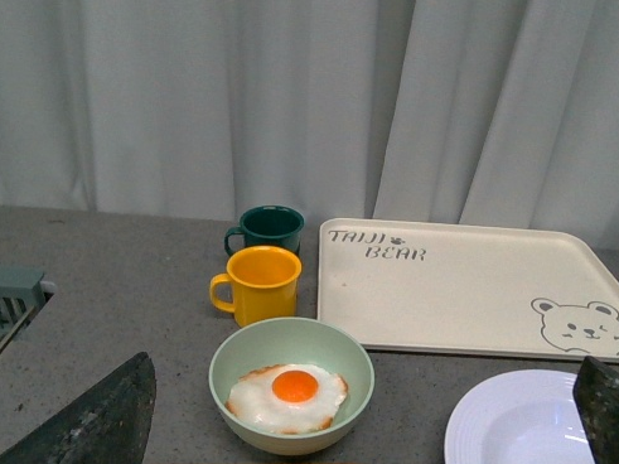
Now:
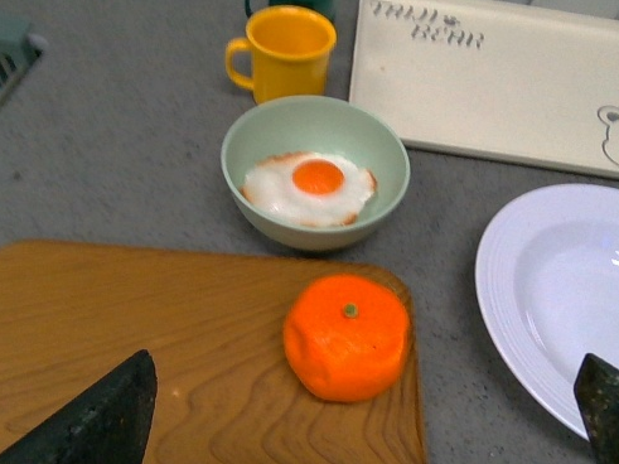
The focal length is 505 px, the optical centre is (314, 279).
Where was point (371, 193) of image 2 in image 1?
[343, 396]
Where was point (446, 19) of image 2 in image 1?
[393, 240]
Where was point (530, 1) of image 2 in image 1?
[458, 221]
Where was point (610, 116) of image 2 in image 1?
[543, 306]
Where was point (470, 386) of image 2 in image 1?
out of view
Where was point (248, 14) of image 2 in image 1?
[228, 253]
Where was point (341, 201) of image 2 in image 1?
[317, 406]
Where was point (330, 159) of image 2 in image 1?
[305, 369]
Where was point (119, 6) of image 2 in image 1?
[118, 252]
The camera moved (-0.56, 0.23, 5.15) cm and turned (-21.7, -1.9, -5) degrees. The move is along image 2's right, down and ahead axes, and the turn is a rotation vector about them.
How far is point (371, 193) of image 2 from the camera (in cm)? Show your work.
Same point in image 1: (343, 396)
Lens distortion: small
With the camera's turn undone = (343, 396) rotated by (21.7, 1.9, 5) degrees = (358, 205)
Parallax in x = 358 - 371 = -13 px
Pixels from centre = 358 - 314 = 44 px
Depth = (focal length * move right - pixels from centre * move ahead) / parallax = (505 * (-0.56) - 44 * 5.15) / (-13) = (-282.8 - 226.6) / (-13) = -509.4 / (-13) = 39.2 cm
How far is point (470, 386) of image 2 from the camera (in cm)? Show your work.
Same point in image 1: out of view, so can't triangulate
Estimated depth ≈ 32.8 cm
